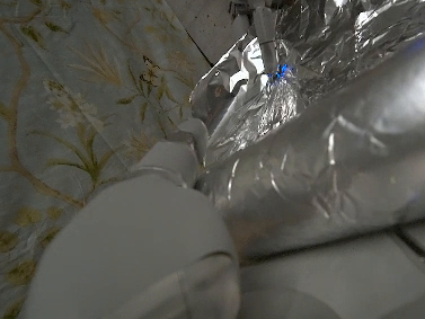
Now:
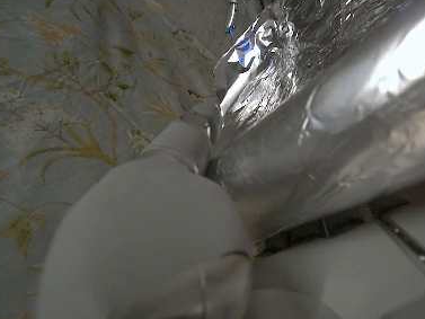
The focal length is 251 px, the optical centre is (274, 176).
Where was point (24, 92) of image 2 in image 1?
out of view
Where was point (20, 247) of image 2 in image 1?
out of view
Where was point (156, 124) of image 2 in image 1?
[88, 83]
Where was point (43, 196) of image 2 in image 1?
out of view
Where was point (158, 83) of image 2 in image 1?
[104, 37]
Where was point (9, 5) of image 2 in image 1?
out of view
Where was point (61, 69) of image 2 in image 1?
out of view
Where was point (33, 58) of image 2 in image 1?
out of view
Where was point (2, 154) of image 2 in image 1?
out of view
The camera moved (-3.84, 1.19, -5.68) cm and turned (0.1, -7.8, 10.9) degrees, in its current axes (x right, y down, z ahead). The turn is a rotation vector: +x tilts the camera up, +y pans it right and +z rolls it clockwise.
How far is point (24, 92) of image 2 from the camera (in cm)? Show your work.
In image 1: out of view, so can't triangulate
Depth by eye ~ 43.5 cm
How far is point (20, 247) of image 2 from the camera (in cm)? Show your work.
In image 1: out of view, so can't triangulate
Depth by eye ~ 33.9 cm
